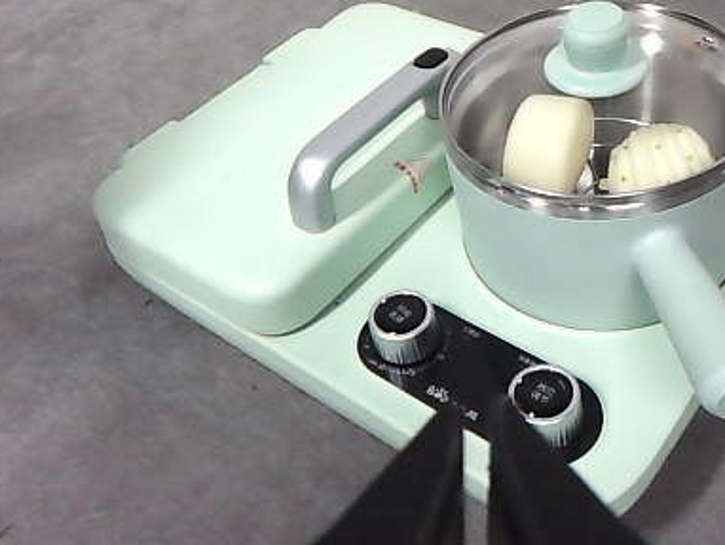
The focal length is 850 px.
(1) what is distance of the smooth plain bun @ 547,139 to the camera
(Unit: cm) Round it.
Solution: 42 cm
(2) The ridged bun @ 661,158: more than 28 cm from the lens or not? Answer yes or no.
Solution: yes
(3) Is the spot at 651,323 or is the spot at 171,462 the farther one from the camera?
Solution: the spot at 171,462
